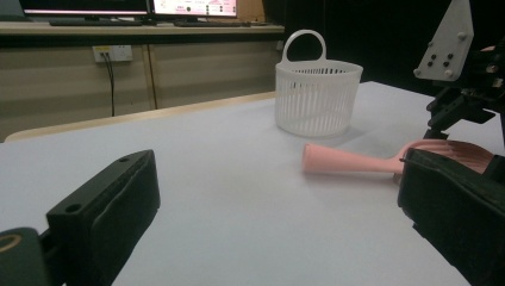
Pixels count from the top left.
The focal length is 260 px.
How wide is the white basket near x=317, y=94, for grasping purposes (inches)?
Roughly 4.7in.

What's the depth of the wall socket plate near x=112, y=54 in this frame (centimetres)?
Depth: 125.7cm.

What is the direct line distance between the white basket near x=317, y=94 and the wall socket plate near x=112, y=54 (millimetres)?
~1253mm

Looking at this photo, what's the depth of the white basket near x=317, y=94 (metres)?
The white basket near x=317, y=94 sits about 0.345m away.

